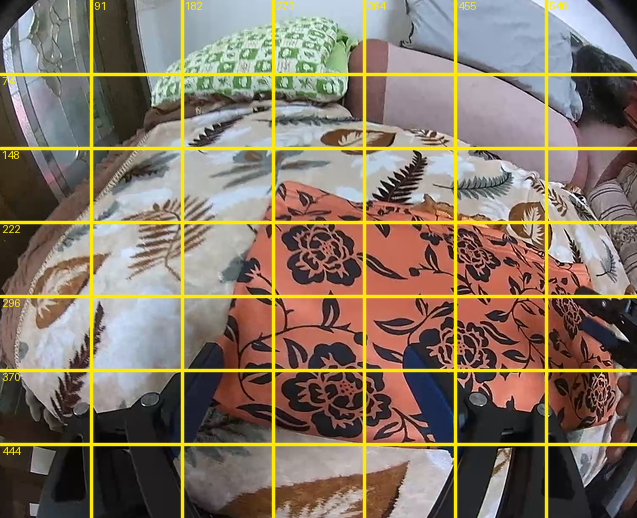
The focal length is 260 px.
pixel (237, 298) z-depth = 20.6 centimetres
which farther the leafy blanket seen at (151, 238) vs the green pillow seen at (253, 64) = the green pillow
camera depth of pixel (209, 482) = 13.7 centimetres
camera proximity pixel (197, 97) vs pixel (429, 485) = pixel (429, 485)
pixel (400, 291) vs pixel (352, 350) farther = pixel (400, 291)
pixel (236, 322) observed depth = 19.1 centimetres
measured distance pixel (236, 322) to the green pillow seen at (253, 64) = 57.8 centimetres
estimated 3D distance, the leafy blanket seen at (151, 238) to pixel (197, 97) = 42.4 centimetres
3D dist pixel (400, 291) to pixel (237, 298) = 14.1 centimetres
